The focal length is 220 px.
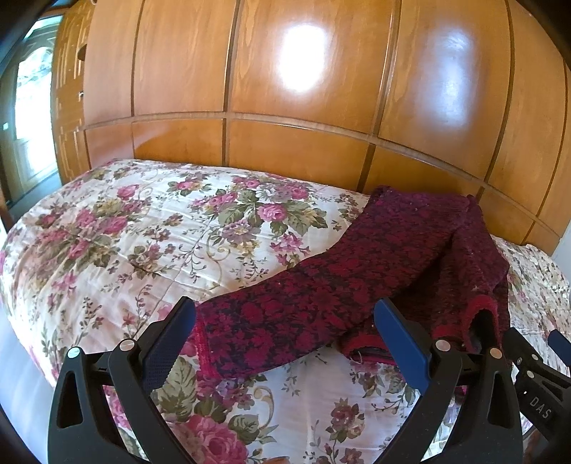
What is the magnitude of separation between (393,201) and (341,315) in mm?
265

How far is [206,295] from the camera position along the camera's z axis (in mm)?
242

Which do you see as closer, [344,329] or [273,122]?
[344,329]

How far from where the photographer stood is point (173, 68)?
0.438m

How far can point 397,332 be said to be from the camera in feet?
0.270

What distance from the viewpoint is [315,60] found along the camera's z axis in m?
0.394

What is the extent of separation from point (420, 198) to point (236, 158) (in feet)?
1.605

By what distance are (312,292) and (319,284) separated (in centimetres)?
1.5

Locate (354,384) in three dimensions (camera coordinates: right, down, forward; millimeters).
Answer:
(67, 140, 171)

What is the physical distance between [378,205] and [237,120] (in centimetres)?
42.4

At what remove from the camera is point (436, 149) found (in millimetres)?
447

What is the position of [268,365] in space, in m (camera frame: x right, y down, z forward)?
(-0.014, 0.104, 0.160)

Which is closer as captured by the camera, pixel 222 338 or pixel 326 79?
pixel 222 338

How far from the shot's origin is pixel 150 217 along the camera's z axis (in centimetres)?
34.5

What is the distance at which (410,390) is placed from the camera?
16.1 cm

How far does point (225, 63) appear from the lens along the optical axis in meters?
0.426

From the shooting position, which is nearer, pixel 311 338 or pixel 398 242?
pixel 311 338

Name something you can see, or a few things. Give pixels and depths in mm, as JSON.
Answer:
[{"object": "wooden panelled wall", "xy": [286, 89], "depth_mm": 454}, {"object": "floral bedspread", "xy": [143, 243], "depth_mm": 291}]
